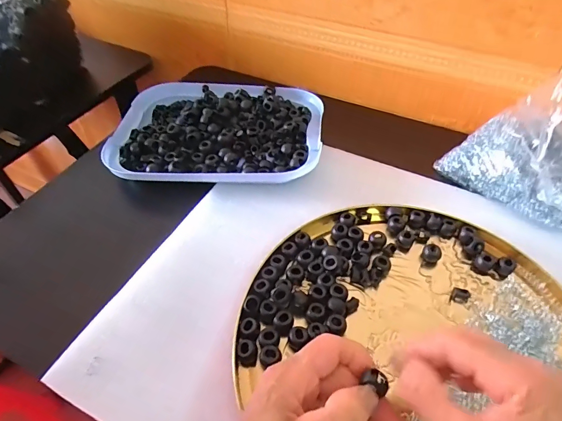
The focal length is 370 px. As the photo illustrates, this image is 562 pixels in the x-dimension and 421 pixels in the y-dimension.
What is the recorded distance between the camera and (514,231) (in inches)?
15.68

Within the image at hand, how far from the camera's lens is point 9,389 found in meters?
0.749

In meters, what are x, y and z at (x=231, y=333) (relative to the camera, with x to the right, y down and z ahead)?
(-0.041, 0.102, 0.309)

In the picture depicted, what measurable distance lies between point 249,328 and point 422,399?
5.87 inches

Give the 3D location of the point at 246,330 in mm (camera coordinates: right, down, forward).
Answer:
(-28, 99, 308)

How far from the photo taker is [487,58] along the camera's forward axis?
444 mm

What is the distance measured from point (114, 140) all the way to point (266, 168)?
185mm

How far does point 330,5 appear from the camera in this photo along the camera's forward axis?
46.9cm

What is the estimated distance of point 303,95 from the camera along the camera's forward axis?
500 mm

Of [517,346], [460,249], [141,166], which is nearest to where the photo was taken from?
[517,346]

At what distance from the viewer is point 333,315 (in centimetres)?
31.8

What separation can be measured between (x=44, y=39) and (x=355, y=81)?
1.371 feet

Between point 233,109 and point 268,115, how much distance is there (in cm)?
4.6

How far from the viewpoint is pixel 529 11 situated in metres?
0.387

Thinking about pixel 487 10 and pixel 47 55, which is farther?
pixel 47 55

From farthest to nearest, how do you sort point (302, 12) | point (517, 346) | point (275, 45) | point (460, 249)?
point (275, 45) → point (302, 12) → point (460, 249) → point (517, 346)

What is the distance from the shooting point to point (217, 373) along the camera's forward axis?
29.1 centimetres

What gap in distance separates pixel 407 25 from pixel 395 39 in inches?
0.86

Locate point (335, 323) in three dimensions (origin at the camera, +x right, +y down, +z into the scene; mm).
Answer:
(46, 96, 317)

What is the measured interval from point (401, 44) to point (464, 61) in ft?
0.260

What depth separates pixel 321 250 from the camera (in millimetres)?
360

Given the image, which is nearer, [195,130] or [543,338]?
[543,338]
